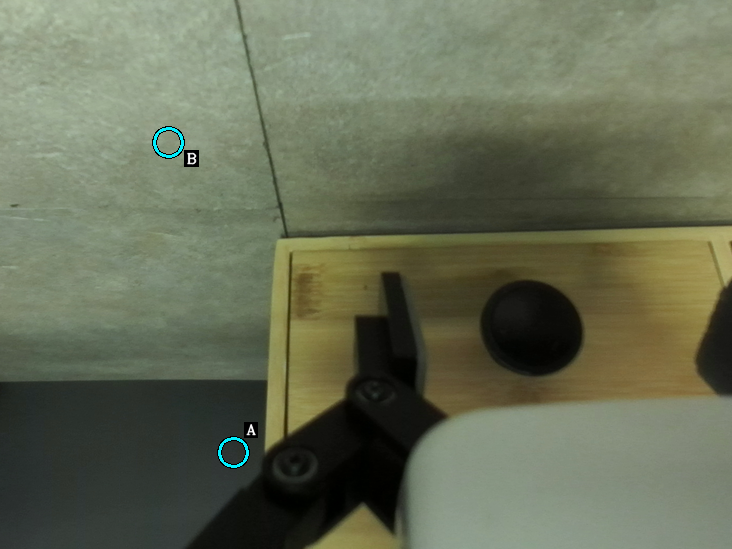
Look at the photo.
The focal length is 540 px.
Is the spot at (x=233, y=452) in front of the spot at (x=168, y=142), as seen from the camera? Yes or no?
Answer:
No
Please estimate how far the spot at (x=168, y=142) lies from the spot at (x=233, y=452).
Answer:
14.9 inches
